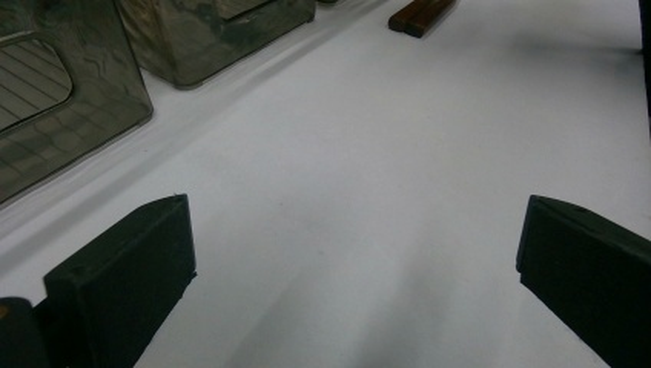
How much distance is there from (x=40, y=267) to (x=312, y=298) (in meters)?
0.109

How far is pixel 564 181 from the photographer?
0.621ft

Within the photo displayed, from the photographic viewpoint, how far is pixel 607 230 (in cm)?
6.7

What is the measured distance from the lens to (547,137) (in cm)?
21.5

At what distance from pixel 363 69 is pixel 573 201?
0.521 feet

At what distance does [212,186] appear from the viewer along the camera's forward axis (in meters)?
0.166

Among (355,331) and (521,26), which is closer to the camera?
(355,331)

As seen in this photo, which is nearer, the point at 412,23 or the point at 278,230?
the point at 278,230

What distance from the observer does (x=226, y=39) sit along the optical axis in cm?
21.6

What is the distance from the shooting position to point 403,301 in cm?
13.6

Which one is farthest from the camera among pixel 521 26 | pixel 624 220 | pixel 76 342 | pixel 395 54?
pixel 521 26

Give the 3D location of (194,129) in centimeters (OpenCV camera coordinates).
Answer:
(-7.5, -3.1, 19.1)

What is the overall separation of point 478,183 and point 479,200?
0.012 meters

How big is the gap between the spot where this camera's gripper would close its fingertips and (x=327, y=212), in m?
0.049

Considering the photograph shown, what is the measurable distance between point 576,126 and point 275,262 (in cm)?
22.1

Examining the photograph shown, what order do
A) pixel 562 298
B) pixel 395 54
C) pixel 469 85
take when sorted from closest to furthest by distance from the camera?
pixel 562 298, pixel 469 85, pixel 395 54

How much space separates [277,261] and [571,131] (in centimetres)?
21.3

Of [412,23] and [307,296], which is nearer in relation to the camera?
[307,296]

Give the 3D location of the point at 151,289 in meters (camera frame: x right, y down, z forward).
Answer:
(-0.035, 0.021, 0.067)

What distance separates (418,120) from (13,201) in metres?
0.216

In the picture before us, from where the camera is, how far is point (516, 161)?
7.75 inches

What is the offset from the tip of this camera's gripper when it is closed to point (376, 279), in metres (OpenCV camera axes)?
(0.012, 0.033, 0.027)

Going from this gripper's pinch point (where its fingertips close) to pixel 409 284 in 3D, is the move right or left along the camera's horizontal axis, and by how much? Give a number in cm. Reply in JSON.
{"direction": "right", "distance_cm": 2.6}

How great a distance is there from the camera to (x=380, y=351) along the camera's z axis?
122 millimetres

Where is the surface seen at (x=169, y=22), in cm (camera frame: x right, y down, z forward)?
(-8.5, -8.8, 17.9)

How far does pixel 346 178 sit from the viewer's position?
0.176 meters

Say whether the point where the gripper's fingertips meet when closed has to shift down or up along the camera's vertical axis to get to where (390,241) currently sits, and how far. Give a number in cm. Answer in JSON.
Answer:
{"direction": "down", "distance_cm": 1.9}
